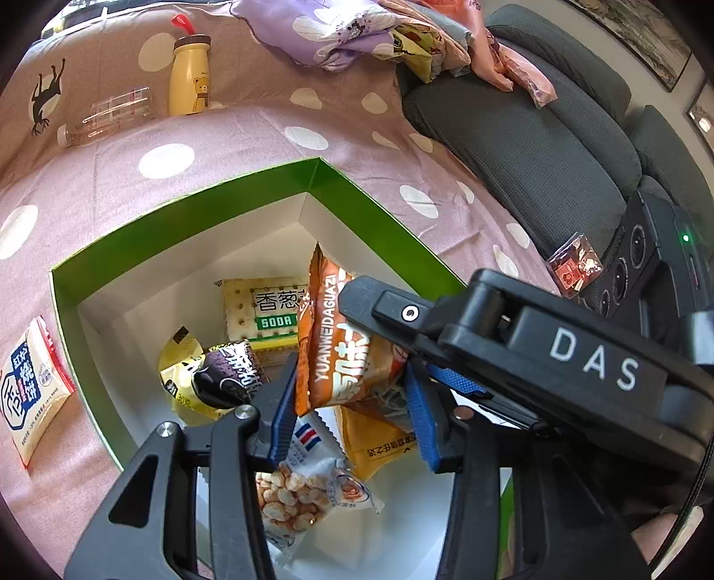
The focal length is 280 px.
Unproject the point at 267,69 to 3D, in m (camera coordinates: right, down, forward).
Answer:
(-0.154, -0.381, 0.333)

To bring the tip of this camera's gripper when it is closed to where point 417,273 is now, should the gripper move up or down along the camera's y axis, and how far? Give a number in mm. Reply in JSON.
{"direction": "up", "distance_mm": 48}

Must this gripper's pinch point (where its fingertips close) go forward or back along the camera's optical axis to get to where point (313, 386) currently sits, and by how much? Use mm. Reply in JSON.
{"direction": "back", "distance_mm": 39}

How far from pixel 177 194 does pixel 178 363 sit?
17.6cm

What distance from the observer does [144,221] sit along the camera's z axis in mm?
107

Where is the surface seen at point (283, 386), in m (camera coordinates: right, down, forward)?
(-0.026, 0.032, 0.088)

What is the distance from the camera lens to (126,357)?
0.395 ft

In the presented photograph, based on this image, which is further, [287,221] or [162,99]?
[162,99]

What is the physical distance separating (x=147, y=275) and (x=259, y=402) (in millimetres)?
120

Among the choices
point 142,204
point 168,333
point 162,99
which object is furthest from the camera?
point 162,99

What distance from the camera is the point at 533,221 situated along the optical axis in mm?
523

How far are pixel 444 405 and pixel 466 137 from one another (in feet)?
2.162

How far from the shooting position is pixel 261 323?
15.6 cm

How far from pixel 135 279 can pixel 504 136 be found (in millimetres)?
713

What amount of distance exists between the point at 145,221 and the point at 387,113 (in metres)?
0.609

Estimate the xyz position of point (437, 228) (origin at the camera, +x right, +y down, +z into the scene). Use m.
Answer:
(0.106, -0.085, 0.348)

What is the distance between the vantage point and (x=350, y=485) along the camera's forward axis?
0.102 meters

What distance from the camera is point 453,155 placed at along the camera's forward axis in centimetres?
57.5

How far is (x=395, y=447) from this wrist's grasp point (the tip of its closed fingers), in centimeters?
5.4

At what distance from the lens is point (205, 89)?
0.896 feet

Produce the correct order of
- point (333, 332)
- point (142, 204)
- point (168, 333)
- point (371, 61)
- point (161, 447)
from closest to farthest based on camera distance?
point (161, 447), point (333, 332), point (168, 333), point (142, 204), point (371, 61)

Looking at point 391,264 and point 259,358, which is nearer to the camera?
point 259,358

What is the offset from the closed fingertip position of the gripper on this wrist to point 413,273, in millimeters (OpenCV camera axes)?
(39, -48, 58)

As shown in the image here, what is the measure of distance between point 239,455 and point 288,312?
0.380 ft

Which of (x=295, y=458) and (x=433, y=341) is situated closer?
(x=433, y=341)

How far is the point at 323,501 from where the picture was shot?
3.60 inches

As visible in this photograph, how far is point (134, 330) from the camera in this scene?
0.131m
